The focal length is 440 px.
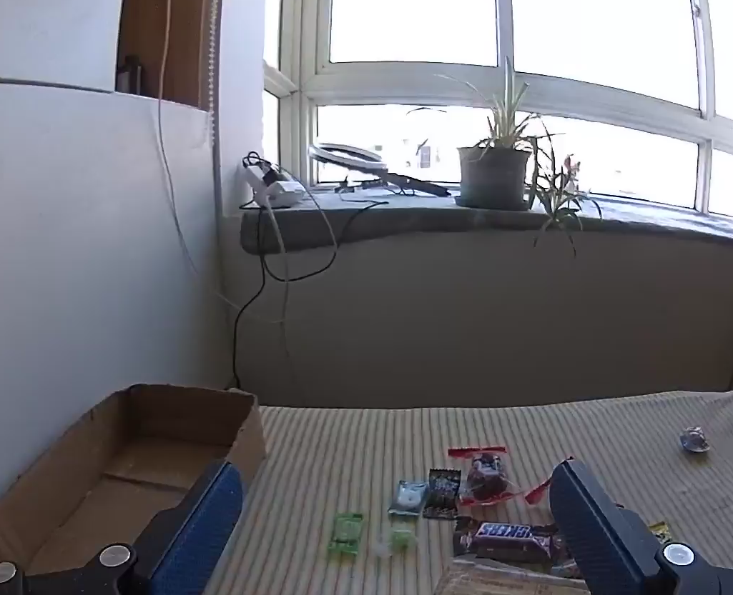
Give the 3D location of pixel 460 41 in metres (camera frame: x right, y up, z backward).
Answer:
(0.310, 0.915, -1.345)

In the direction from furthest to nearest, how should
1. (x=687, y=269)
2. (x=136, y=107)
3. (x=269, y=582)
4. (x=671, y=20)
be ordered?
(x=671, y=20) → (x=687, y=269) → (x=136, y=107) → (x=269, y=582)

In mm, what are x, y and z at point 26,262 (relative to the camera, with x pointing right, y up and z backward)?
(-311, 42, -314)

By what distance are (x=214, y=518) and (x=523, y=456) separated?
1.208ft

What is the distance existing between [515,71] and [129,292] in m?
1.433

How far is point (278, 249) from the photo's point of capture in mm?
766

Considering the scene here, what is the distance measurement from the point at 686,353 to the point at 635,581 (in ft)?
3.270

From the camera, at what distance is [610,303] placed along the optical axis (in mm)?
770

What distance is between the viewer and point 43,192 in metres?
0.332

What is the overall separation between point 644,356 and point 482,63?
3.686ft

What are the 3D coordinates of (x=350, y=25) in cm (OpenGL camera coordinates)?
(-7.0, 97.0, -134.8)

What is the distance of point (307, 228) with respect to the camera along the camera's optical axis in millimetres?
765

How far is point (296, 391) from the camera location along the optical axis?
0.823 meters

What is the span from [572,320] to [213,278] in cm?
67.5

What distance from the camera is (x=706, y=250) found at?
730 mm

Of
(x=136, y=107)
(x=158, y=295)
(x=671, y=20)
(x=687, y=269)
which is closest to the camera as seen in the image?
(x=136, y=107)

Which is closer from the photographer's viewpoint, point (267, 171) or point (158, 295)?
point (158, 295)

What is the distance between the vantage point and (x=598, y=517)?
0.075 metres

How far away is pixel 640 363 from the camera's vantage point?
798mm

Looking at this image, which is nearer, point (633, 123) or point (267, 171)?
point (267, 171)

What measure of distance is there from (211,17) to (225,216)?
0.392 meters

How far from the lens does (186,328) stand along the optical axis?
0.655 meters

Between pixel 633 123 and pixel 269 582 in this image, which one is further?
pixel 633 123
